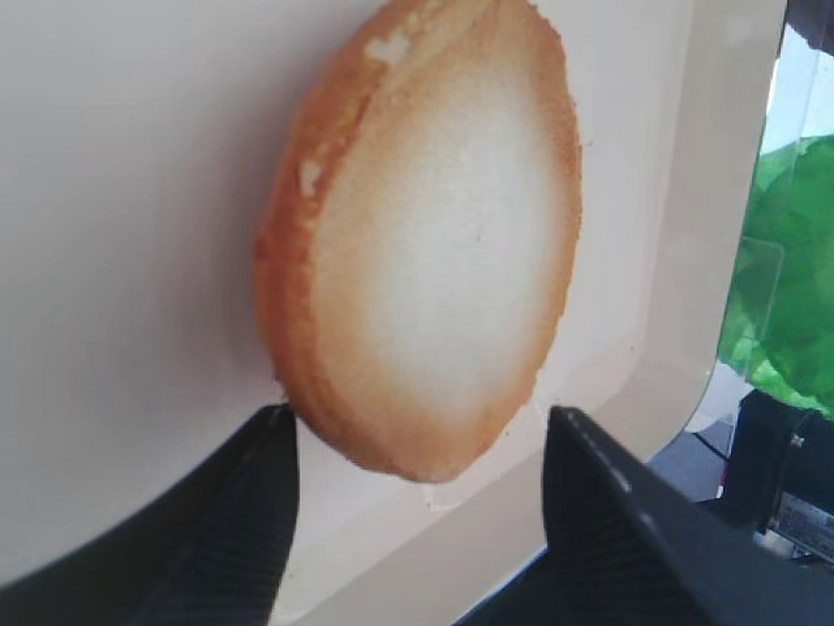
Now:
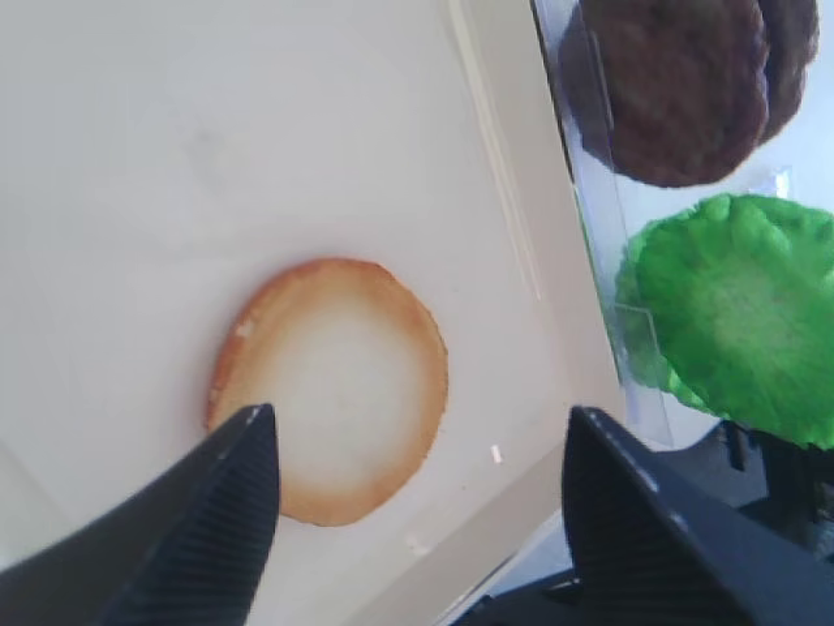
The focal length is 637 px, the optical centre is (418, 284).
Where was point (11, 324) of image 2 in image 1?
out of view
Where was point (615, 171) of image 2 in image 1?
[821, 46]
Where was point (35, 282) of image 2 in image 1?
out of view
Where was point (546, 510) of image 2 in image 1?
hidden
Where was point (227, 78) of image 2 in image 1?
out of view
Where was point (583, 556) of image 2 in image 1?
on the gripper
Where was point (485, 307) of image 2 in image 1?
[615, 182]
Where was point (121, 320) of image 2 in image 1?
out of view
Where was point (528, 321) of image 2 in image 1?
[643, 223]
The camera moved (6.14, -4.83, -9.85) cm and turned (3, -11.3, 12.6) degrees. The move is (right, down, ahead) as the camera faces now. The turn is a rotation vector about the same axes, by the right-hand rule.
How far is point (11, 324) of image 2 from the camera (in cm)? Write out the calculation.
Same point in image 1: out of view, so can't triangulate
Depth ≈ 18.5 cm
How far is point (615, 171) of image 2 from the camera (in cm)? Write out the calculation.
Same point in image 1: (821, 46)
Lens distortion: small
Corrected for the turn = (821, 46) rotated by (-3, 11.3, -12.6) degrees = (939, -57)
Parallax in x = 939 - 615 = 324 px
Pixels from centre = 939 - 418 = 521 px
Depth = (focal length · move right - pixels from centre · move ahead) / parallax = (637 · 6.14 - 521 · (-9.85)) / 324 = (3911.18 - (-5131.85)) / 324 = 9043.03 / 324 = 27.9 cm
